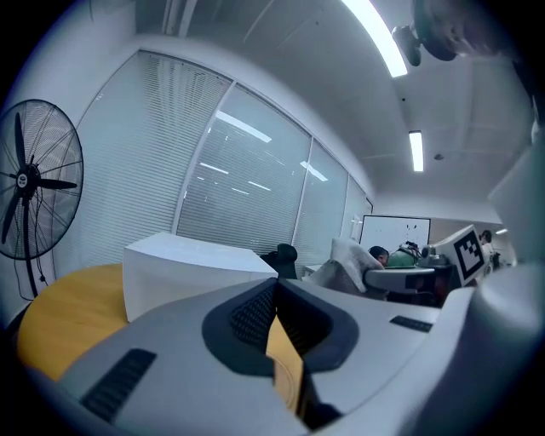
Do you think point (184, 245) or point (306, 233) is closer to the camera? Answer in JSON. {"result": "point (184, 245)"}
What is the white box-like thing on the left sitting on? A round yellow-brown surface
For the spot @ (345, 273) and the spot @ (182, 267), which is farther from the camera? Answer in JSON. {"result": "spot @ (182, 267)"}
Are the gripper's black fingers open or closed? Partly open, tips close together
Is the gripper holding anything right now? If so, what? No, nothing clearly held
